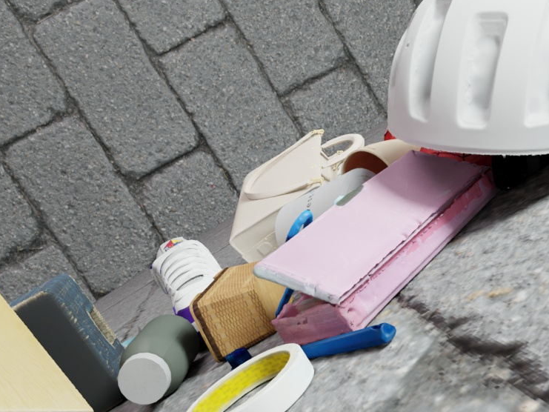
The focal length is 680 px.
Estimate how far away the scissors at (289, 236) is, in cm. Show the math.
Edge pixels: (341, 195), (275, 317)
Real size parallel to the image plane ≈ 12.4 cm
Size in the image = √((341 - 275)² + (317 - 195)²) = 139 px
Depth = focal length × real size / size in the image = 680 × 12.4 / 139 = 60.7 cm
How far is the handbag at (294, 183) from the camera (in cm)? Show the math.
Edge pixels: (355, 133), (246, 261)
Real size parallel to the image plane ≈ 22.6 cm
Size in the image = √((355 - 246)² + (261 - 133)²) = 168 px
Depth = focal length × real size / size in the image = 680 × 22.6 / 168 = 91.5 cm
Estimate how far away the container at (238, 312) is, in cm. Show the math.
Edge pixels: (200, 332), (284, 286)
Real size parallel to the image plane ≈ 9.1 cm
Size in the image = √((284 - 200)² + (332 - 286)²) = 96 px
Depth = focal length × real size / size in the image = 680 × 9.1 / 96 = 64.5 cm
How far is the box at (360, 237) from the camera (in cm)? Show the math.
Edge pixels: (274, 328), (487, 167)
Real size parallel to the image plane ≈ 22.0 cm
Size in the image = √((487 - 274)² + (328 - 167)²) = 267 px
Depth = focal length × real size / size in the image = 680 × 22.0 / 267 = 56.0 cm
